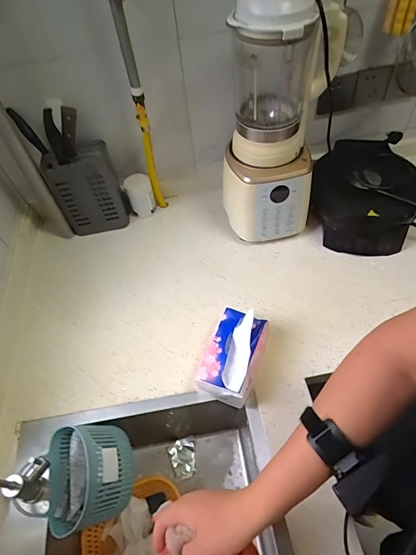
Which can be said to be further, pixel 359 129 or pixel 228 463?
pixel 359 129

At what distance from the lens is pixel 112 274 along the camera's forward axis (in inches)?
32.85

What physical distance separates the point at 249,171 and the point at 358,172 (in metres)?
0.291

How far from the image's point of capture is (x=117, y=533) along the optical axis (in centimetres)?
68.2

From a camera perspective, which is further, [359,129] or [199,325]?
[359,129]

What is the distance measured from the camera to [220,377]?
0.598 metres

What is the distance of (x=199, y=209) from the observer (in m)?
0.917

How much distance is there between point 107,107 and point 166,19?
0.684ft

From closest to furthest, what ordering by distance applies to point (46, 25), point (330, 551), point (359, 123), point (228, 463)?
point (330, 551) < point (46, 25) < point (228, 463) < point (359, 123)

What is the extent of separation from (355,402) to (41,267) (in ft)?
2.495

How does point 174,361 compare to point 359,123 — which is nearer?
point 174,361

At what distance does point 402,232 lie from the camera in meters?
0.753

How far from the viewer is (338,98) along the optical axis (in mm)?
848

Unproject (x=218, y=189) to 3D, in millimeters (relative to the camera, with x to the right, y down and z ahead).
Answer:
(31, -244, 939)

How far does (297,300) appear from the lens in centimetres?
75.4

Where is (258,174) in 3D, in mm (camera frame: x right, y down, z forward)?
(107, -221, 721)

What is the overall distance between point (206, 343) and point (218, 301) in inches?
4.16

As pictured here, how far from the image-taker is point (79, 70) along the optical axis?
0.668 meters

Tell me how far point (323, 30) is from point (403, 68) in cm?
46.6

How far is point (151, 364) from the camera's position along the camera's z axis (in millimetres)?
687

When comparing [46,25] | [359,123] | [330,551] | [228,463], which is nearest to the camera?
[330,551]

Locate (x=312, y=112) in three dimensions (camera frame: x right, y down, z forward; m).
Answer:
(0.257, -0.407, 0.831)

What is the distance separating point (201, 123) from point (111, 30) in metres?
0.296
